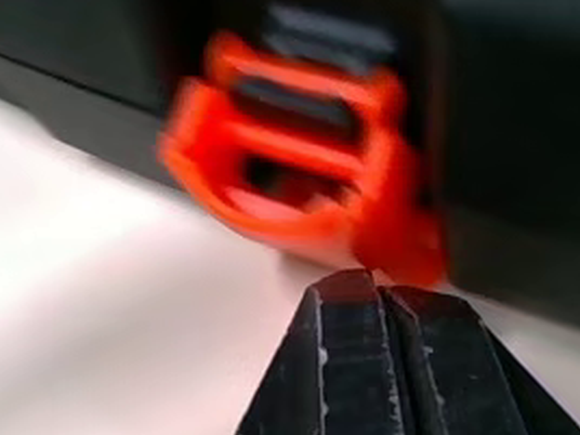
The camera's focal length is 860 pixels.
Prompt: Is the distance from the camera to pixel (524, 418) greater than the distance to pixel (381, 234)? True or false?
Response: false

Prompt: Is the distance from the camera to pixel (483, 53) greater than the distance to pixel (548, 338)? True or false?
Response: false

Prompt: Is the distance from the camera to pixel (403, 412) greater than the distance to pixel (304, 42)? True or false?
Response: false

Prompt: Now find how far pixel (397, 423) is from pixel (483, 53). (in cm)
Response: 3.5 cm

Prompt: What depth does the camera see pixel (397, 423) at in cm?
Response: 7.4 cm

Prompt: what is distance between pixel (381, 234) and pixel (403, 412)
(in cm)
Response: 3.0 cm

